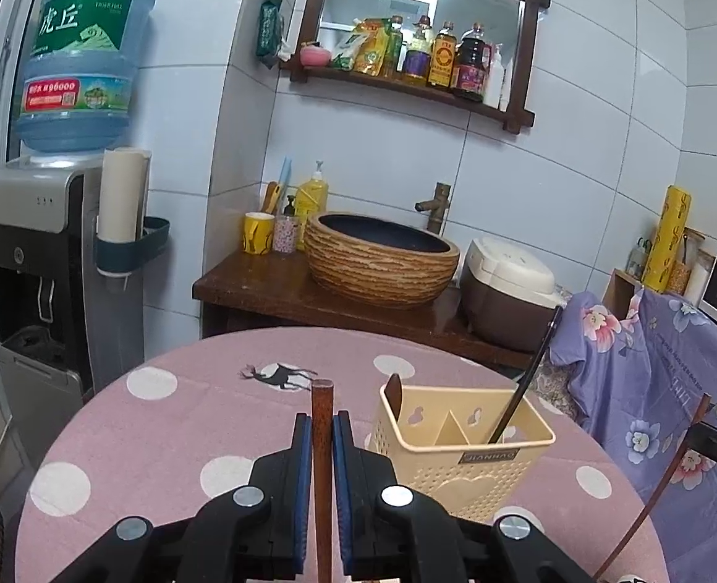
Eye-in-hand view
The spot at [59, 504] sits 9.0 inches from the camera.
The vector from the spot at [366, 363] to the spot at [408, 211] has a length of 26.9 inches.
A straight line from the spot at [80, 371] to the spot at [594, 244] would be 61.7 inches long.
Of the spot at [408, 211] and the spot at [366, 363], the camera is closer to the spot at [366, 363].
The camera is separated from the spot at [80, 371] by 24.2 inches.
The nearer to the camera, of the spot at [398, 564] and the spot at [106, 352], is the spot at [398, 564].
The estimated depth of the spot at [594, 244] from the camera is 46.2 inches.
